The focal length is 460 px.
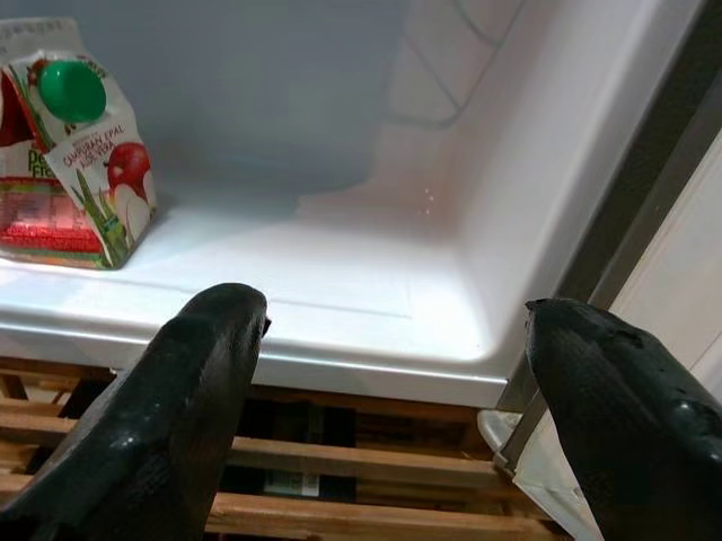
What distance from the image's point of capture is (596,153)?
0.558ft

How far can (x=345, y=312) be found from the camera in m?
0.250

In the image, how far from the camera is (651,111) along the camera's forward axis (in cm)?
15.4

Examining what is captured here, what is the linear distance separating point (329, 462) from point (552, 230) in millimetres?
150

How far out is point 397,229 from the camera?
33.2 cm

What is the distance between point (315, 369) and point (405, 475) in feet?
0.227

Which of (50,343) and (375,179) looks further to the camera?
(375,179)

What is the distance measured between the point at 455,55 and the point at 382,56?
0.054 meters

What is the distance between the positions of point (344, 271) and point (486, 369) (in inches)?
4.00

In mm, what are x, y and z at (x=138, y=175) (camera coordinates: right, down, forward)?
(-144, -57, 293)

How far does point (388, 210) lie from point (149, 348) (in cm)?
29.6

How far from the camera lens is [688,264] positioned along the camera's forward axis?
15.5 centimetres

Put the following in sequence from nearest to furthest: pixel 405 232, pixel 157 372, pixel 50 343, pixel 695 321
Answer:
pixel 157 372, pixel 695 321, pixel 50 343, pixel 405 232

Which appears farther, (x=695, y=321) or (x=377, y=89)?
(x=377, y=89)

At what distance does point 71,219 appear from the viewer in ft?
0.821

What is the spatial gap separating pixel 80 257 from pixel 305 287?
0.412 ft

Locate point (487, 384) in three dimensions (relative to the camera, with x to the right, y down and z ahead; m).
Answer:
(0.065, 0.063, 0.238)

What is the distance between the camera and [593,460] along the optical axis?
7.6 cm

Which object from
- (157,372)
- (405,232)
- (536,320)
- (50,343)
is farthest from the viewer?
(405,232)

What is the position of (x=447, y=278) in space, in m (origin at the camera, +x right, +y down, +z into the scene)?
(0.052, 0.009, 0.285)

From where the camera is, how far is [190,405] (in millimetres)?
63

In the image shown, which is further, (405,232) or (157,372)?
(405,232)

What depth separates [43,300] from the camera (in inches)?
9.11
